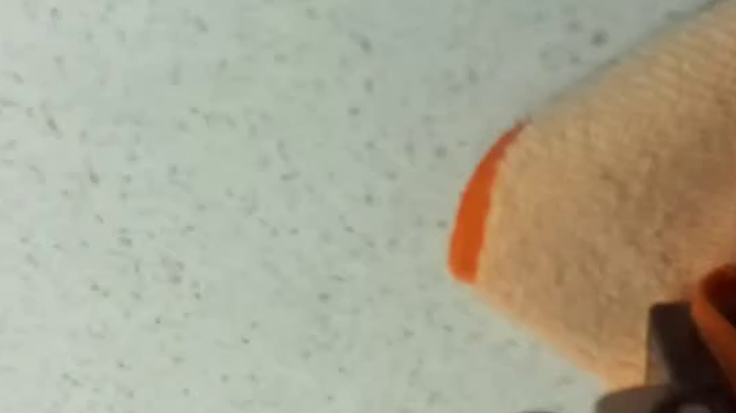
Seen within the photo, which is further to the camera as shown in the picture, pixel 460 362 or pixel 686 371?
pixel 460 362

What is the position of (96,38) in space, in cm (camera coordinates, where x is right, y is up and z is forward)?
(-4.8, 3.0, 19.1)

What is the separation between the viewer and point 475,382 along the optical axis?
21.1 cm

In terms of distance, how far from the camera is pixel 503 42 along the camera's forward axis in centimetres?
16.6

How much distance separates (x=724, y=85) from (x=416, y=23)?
0.052 m

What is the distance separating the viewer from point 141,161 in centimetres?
20.4

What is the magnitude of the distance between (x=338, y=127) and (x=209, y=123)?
0.084 feet

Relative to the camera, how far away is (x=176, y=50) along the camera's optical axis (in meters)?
0.187

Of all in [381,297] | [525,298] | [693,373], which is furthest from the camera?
[381,297]

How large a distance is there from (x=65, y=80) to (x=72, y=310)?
6.0 centimetres

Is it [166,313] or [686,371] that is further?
[166,313]

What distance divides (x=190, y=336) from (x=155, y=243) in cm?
2.6

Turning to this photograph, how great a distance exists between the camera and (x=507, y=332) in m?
0.200

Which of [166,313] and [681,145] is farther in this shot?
[166,313]

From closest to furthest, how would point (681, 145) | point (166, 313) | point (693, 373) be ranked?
1. point (693, 373)
2. point (681, 145)
3. point (166, 313)

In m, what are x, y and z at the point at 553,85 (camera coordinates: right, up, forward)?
(0.032, 0.021, 0.167)

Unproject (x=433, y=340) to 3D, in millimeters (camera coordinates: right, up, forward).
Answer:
(14, -28, 208)

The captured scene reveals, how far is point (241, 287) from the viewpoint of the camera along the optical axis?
8.49 inches

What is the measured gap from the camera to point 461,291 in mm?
198

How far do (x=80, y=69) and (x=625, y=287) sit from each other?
108 millimetres

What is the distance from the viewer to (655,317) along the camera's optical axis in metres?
0.156

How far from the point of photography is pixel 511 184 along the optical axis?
0.173 m

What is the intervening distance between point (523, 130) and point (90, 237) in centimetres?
10.0
